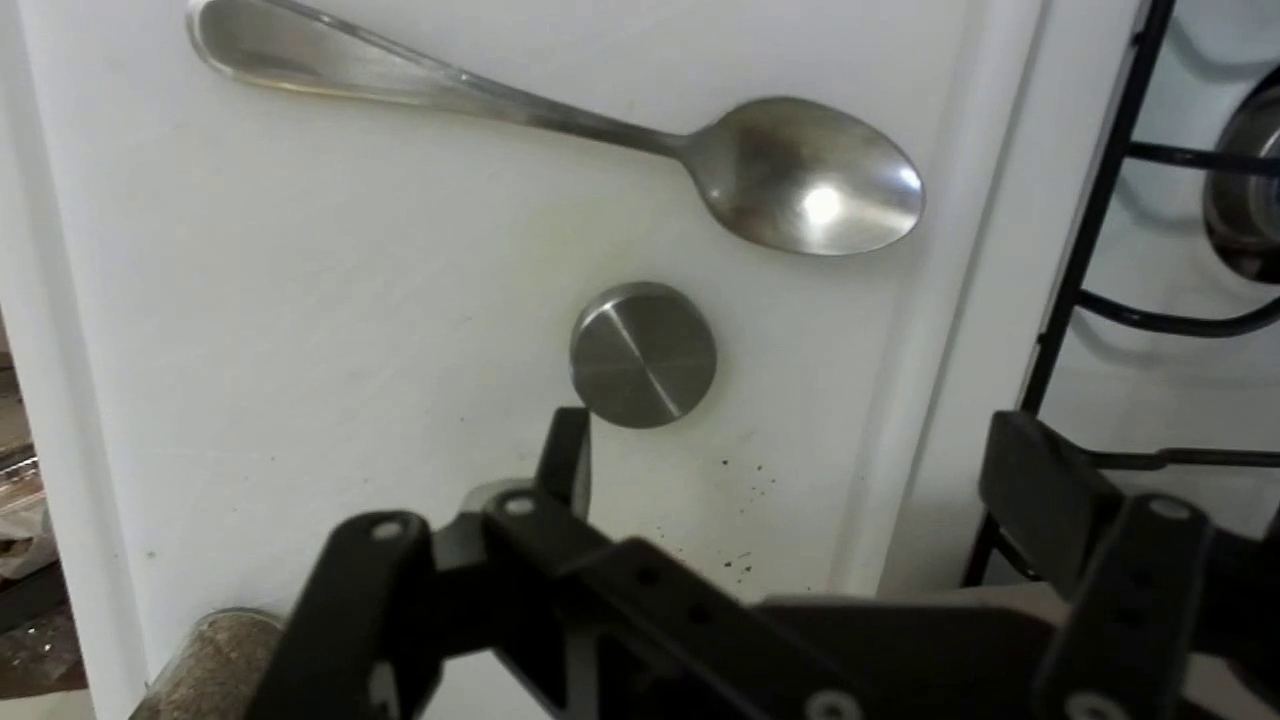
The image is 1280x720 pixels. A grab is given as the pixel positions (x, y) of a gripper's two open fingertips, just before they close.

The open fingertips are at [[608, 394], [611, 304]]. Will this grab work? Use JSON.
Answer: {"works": false, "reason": "too_narrow"}

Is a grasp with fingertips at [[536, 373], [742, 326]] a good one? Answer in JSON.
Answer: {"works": true}

